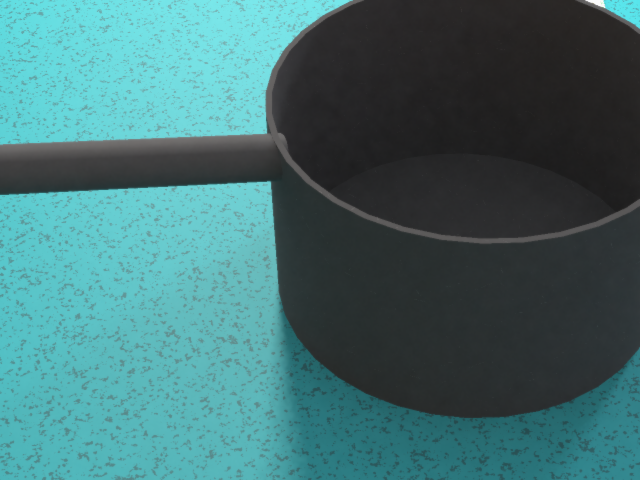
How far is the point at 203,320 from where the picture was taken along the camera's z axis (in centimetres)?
80.3

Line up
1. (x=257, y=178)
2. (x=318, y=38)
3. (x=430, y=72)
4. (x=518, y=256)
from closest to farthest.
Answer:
1. (x=518, y=256)
2. (x=257, y=178)
3. (x=318, y=38)
4. (x=430, y=72)

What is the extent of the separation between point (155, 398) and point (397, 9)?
0.23 metres

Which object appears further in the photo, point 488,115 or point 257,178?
point 488,115

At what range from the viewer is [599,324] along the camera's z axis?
0.73 metres

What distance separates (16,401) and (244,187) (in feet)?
0.61

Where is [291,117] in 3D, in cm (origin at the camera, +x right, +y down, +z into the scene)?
(-1.4, -6.1, 80.0)

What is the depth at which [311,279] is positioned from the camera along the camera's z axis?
29.33 inches

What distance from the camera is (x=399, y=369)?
2.432 feet

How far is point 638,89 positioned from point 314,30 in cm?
16.5

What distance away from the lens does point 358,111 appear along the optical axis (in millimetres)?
851

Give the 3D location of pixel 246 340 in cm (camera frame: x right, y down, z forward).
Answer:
(-3.6, 5.0, 79.3)

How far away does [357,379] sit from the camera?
0.76 meters

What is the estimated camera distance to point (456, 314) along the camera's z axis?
0.71m

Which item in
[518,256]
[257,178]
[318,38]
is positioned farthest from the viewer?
[318,38]

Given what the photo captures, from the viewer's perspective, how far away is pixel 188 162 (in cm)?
71.0

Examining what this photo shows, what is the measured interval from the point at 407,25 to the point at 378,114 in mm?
55

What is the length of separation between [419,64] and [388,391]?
0.19 meters

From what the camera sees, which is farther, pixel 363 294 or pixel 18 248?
pixel 18 248

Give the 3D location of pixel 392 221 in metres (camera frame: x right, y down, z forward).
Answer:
(0.039, -0.010, 0.850)

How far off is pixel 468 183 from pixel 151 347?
202mm

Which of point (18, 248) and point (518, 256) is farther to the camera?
point (18, 248)

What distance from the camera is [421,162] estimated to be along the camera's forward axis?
0.89 meters
